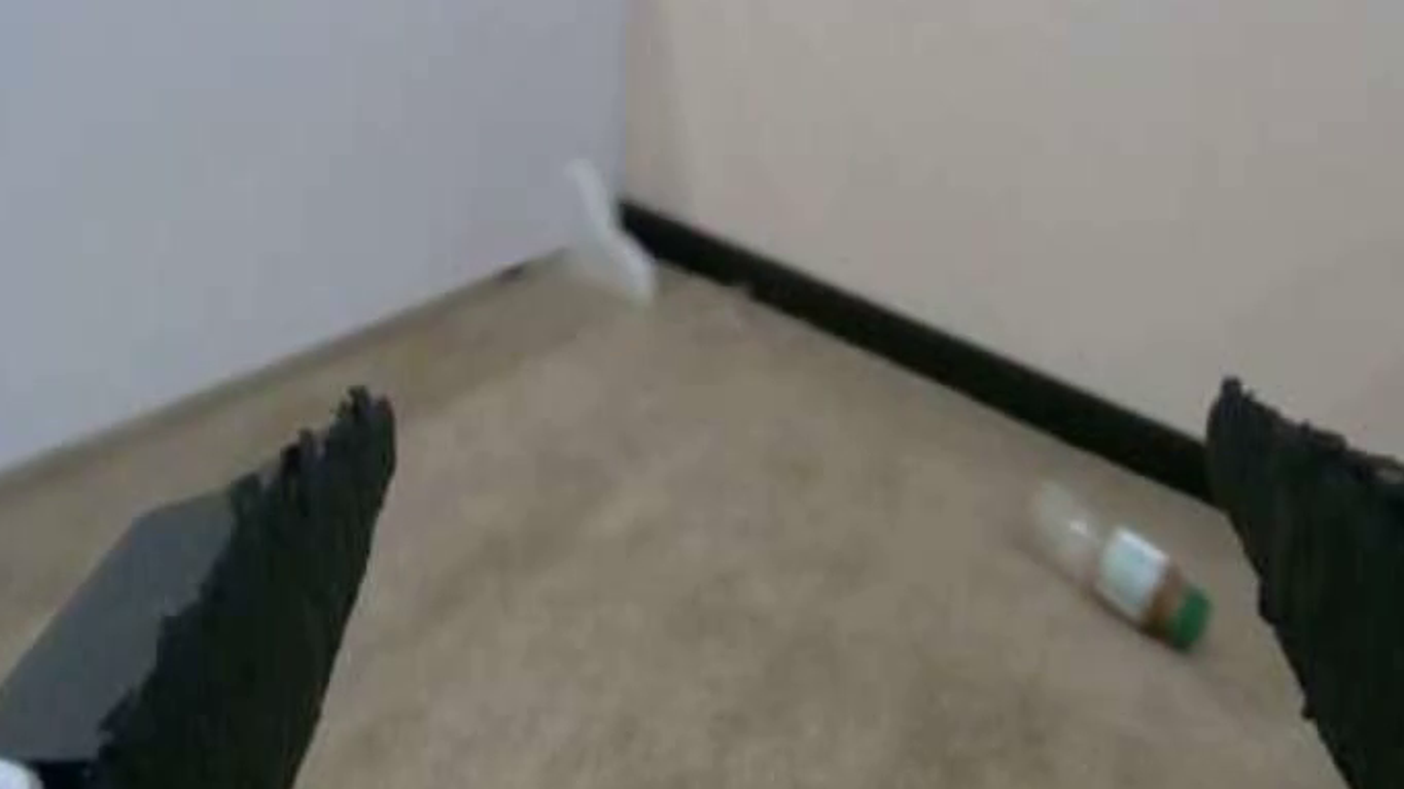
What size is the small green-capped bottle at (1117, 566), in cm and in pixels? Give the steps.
Physical span ~ 18.8 cm
Endpoints: (1029, 505), (1206, 629)
Span in pixels = sqrt((1206 - 1029)**2 + (629 - 505)**2) = 216 px
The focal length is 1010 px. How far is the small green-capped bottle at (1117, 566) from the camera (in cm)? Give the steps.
Distance from the camera = focal length * physical span / span in pixels = 1010 * 18.8 / 216 = 87.9 cm
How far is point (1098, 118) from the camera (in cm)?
102.8
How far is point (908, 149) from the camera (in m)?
1.149
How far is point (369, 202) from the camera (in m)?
1.020
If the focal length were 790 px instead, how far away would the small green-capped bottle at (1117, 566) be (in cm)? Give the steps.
Distance from the camera = focal length * physical span / span in pixels = 790 * 18.8 / 216 = 68.8 cm
